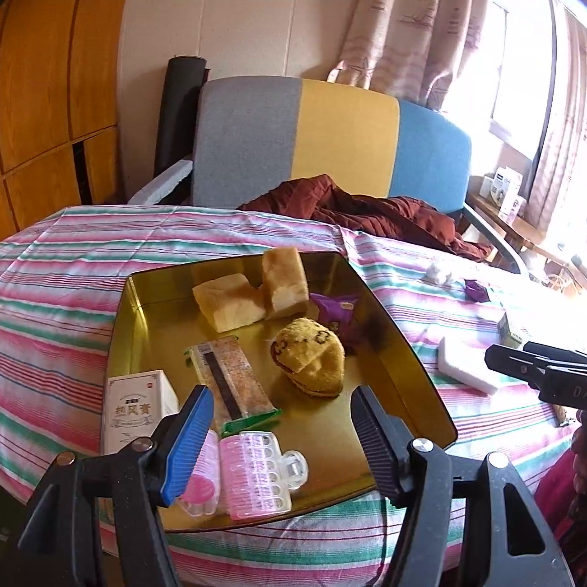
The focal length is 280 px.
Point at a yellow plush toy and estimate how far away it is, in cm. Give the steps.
Location: (310, 361)
Edge pixels: (290, 381), (336, 335)
Size in pixels = sqrt((336 - 290)^2 + (381 - 335)^2) = 65 px
Actual size: about 5.9 cm
Depth = focal length * actual size / size in pixels = 280 * 5.9 / 65 = 25.4 cm
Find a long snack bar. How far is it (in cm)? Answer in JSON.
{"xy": [227, 377], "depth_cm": 24.3}
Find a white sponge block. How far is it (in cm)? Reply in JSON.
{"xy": [468, 366], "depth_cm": 28.1}
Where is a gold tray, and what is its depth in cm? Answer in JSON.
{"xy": [396, 334], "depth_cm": 26.8}
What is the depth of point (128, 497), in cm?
5.1
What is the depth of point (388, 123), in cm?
80.2
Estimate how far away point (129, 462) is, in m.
0.06
